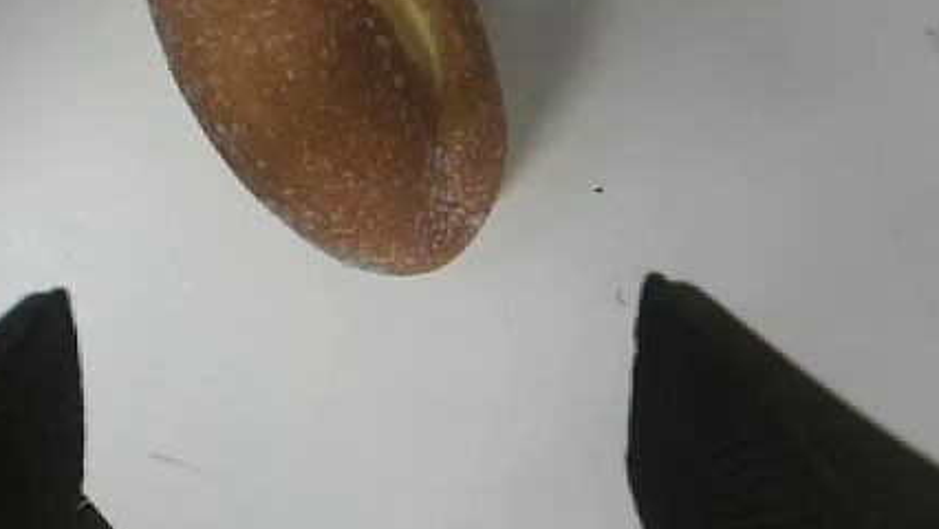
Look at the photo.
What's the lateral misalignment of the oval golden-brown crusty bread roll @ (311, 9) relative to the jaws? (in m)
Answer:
left by 0.006 m
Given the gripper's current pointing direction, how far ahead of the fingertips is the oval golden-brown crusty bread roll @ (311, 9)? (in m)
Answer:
approx. 0.102 m
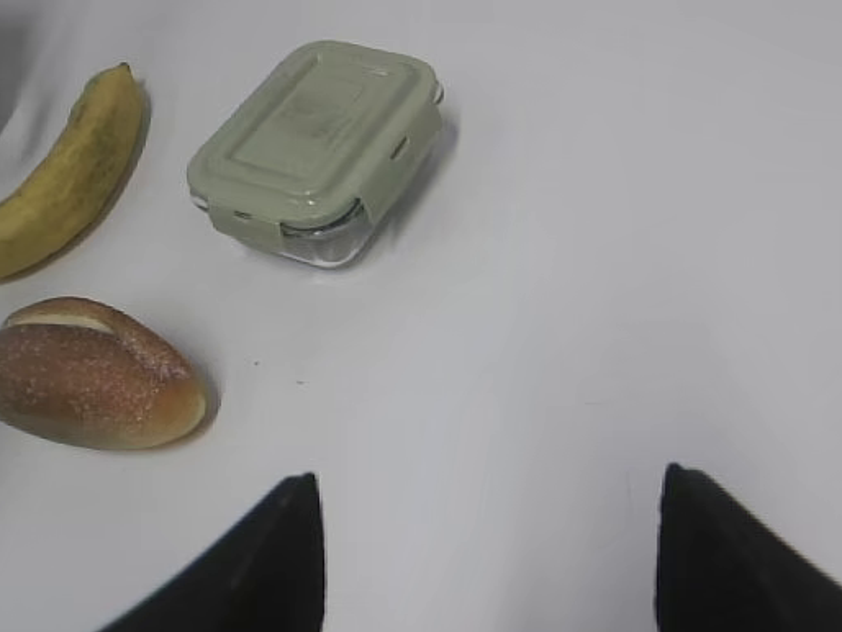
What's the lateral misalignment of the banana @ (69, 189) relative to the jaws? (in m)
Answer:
left by 0.236 m
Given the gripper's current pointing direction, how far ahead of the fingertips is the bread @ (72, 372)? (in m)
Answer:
approx. 0.227 m
